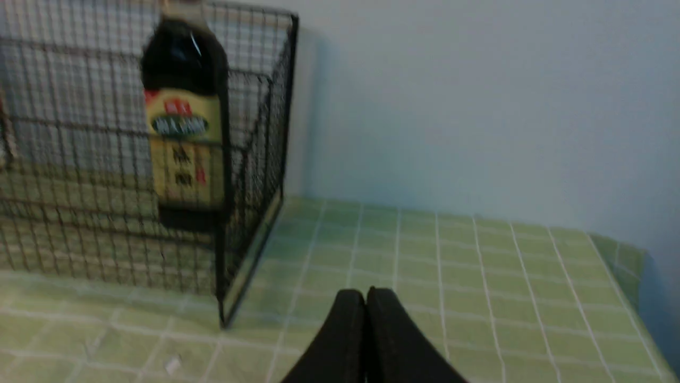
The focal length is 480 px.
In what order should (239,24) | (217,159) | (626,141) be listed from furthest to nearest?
(626,141)
(239,24)
(217,159)

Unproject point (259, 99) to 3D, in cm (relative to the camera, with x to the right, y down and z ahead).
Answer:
(-10.7, -12.0, 57.2)

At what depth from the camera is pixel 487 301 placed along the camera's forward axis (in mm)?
513

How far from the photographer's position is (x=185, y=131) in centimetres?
40.8

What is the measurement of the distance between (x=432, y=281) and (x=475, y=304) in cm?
5.2

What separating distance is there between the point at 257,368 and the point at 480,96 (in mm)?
384

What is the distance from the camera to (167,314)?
0.447 meters

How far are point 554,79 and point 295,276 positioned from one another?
36.5cm

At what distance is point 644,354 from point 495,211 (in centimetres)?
24.3

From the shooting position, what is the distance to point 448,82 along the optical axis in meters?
0.558

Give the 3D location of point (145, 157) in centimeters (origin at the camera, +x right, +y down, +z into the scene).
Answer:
(-26.7, -5.6, 63.3)

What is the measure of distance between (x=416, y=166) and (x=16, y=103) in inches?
19.98

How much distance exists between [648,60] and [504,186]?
0.209 m

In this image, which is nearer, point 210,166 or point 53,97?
point 210,166

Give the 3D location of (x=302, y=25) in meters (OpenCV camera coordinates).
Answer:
(-0.053, -0.193, 0.533)

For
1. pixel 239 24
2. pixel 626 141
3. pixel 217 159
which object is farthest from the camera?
pixel 626 141

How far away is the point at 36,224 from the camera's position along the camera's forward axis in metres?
0.536

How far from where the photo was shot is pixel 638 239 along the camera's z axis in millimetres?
656

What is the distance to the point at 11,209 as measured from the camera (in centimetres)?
55.2

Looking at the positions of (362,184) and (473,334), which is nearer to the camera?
(473,334)

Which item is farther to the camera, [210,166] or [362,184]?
[362,184]

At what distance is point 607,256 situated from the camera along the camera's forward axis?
24.95 inches

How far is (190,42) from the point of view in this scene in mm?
375
